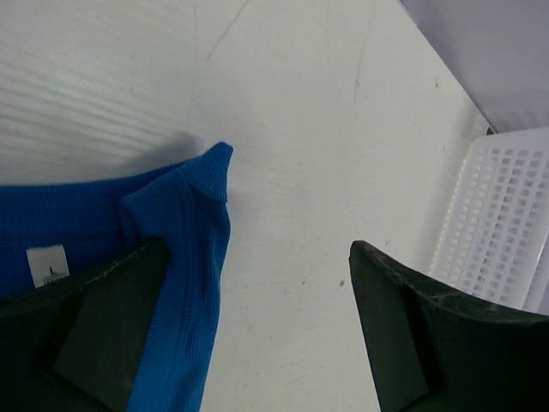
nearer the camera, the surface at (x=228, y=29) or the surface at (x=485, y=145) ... The surface at (x=228, y=29)
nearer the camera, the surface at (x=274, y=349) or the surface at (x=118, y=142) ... The surface at (x=118, y=142)
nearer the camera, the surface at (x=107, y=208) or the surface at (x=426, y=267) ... The surface at (x=107, y=208)
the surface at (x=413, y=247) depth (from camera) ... 377 mm
